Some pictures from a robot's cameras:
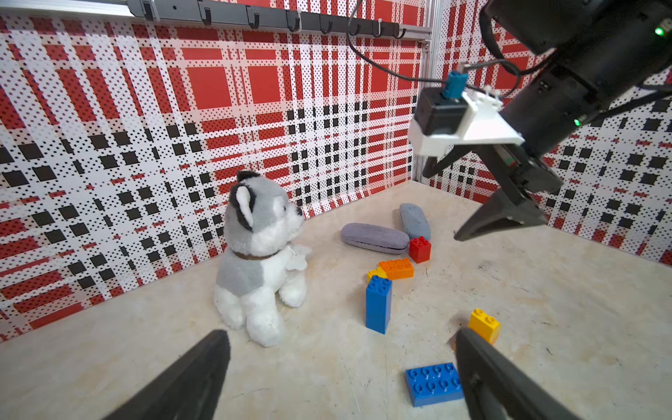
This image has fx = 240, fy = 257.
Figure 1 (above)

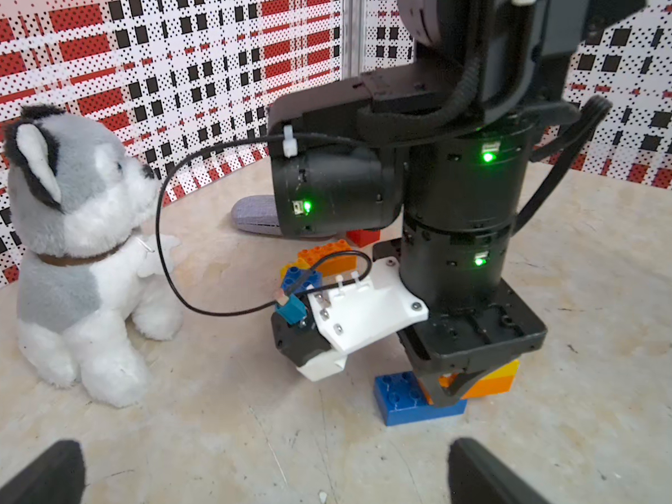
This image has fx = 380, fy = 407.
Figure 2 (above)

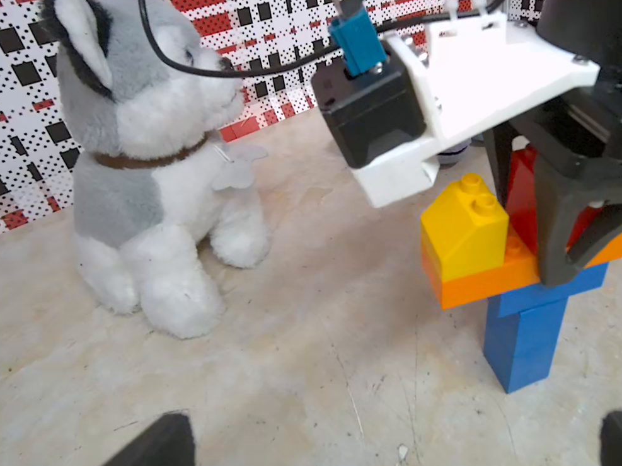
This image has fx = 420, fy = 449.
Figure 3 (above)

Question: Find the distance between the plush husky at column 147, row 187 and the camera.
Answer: 329mm

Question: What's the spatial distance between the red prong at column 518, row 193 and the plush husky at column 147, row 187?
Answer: 255mm

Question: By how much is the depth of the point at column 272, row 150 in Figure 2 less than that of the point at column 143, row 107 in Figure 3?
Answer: 111mm

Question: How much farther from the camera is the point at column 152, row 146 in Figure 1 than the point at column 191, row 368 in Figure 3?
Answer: 111mm

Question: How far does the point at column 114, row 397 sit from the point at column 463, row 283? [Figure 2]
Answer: 289mm

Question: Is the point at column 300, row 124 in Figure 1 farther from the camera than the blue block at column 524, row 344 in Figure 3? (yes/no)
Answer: Yes

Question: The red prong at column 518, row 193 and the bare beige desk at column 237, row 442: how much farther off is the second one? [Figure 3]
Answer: 95mm

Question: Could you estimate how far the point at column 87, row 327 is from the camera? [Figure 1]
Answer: 405mm

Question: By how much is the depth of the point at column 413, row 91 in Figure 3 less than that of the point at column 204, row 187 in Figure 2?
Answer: 556mm

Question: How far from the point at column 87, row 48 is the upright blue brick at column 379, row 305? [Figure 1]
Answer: 570mm

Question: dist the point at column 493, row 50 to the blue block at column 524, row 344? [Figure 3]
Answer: 171mm

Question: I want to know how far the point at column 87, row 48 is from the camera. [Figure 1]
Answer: 356mm

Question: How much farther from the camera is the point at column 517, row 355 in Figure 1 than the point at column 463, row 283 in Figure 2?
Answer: 101mm

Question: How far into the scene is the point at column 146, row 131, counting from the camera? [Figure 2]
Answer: 564mm

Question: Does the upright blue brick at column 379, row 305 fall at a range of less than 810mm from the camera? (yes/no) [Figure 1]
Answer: Yes

